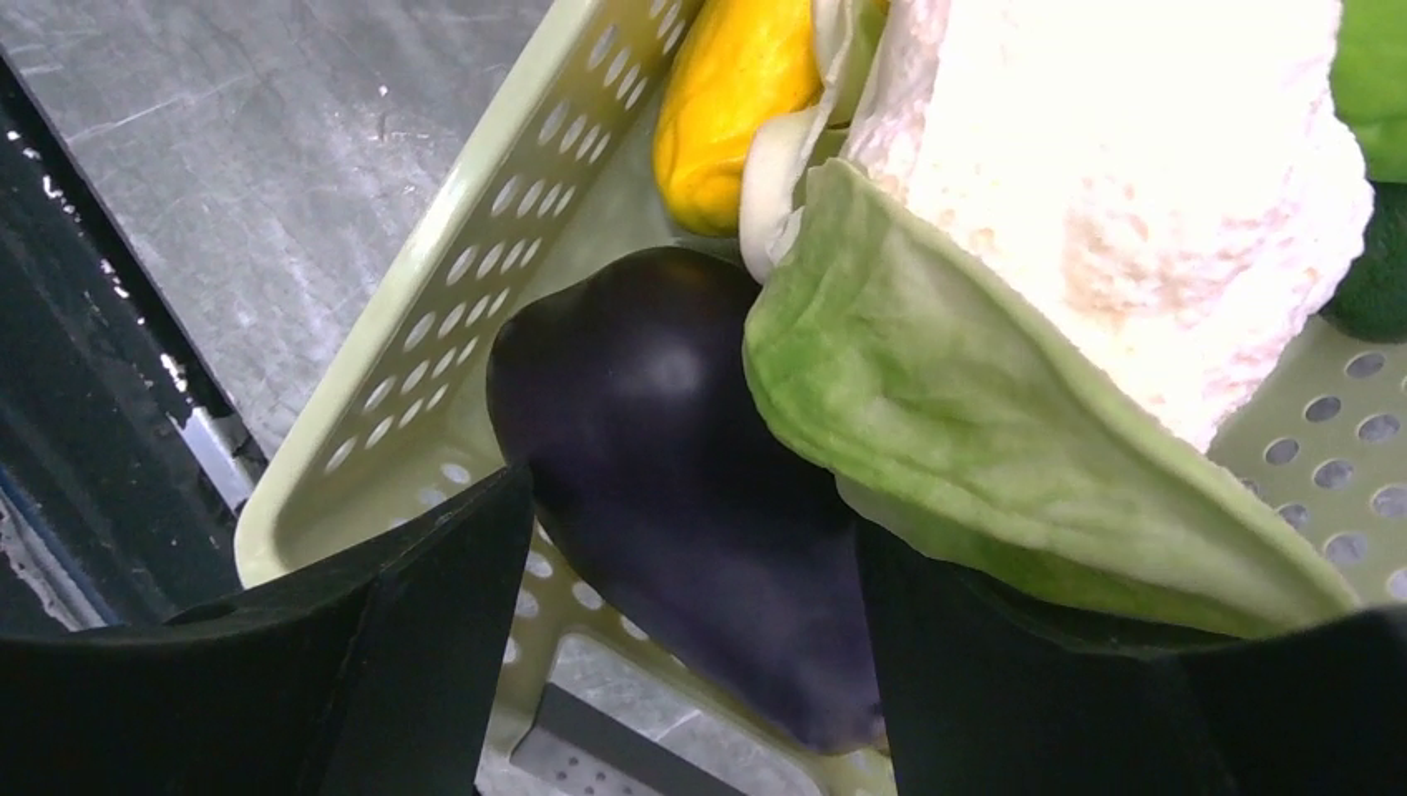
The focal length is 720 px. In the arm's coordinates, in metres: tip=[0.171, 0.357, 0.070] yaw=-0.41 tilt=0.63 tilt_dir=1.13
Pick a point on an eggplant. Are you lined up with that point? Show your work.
Eggplant: at (701, 523)
Where the gripper would land if it went straight down: (688, 485)
Offset right in the image ≈ 0.003 m
Offset up in the image ≈ -0.004 m
Image right, in the arm's axes = (cos(yaw), sin(yaw)) = (cos(-0.41), sin(-0.41)) = (0.917, -0.399)
Image up, in the arm's axes = (-sin(yaw), cos(yaw)) = (0.399, 0.917)
Move = offset right · image right + offset up · image up = 0.003 · (0.917, -0.399) + (-0.004) · (0.399, 0.917) = (0.001, -0.005) m
New position = tip + move = (0.171, 0.357) + (0.001, -0.005) = (0.172, 0.352) m
Length of the move = √(0.001² + (-0.005)²) = 0.005 m
Lined up (within 0.02 m)? 0.005 < 0.02, so yes
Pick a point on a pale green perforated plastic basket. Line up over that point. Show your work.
Pale green perforated plastic basket: at (545, 208)
Where the gripper would land if it went straight down: (688, 485)
Offset right in the image ≈ -0.031 m
Offset up in the image ≈ 0.055 m
Image right, in the arm's axes = (cos(yaw), sin(yaw)) = (cos(-0.41), sin(-0.41)) = (0.917, -0.399)
Image up, in the arm's axes = (-sin(yaw), cos(yaw)) = (0.399, 0.917)
Move = offset right · image right + offset up · image up = -0.031 · (0.917, -0.399) + 0.055 · (0.399, 0.917) = (-0.006, 0.063) m
New position = tip + move = (0.171, 0.357) + (-0.006, 0.063) = (0.165, 0.420) m
Length of the move = √((-0.006)² + 0.063²) = 0.063 m
Lined up already (within 0.02 m)? 0.063 ≥ 0.02, so no
